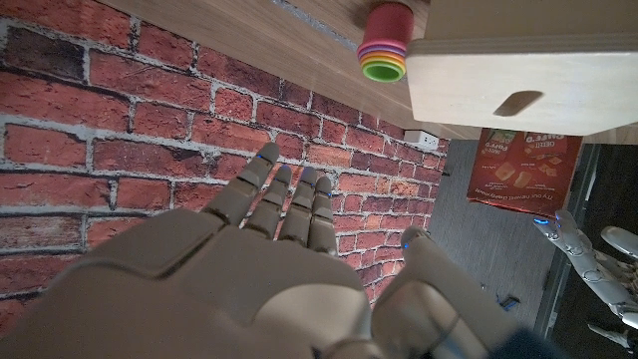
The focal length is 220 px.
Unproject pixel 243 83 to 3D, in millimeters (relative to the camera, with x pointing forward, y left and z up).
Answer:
(518, 186, 225)

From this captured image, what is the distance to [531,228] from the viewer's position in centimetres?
164.5

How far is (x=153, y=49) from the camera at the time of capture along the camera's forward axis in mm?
418

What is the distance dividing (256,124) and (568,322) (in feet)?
7.432

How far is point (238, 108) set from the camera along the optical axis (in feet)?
1.724

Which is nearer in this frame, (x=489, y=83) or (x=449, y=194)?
(x=489, y=83)

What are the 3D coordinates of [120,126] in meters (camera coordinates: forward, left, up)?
(0.419, 0.384, 0.107)

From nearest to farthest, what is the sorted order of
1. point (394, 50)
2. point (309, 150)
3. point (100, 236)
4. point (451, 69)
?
point (451, 69)
point (394, 50)
point (100, 236)
point (309, 150)

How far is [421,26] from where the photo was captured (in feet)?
0.870

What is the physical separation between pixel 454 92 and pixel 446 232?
7.461 feet

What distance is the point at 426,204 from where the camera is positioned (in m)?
1.086

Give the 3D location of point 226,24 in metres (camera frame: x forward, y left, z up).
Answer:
(0.359, 0.156, 0.244)

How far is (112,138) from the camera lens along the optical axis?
16.39 inches

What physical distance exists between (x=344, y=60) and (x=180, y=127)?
361 mm

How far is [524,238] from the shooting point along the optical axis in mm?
1673

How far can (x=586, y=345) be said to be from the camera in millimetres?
1429

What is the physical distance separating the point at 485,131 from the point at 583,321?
73.83 inches

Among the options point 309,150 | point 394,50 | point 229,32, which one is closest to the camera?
point 394,50

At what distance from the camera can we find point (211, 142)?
0.510 metres

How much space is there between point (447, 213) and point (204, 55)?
2238 millimetres

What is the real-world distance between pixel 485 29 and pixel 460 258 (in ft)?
7.580

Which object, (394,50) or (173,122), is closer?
(394,50)

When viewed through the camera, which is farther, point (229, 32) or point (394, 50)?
point (229, 32)
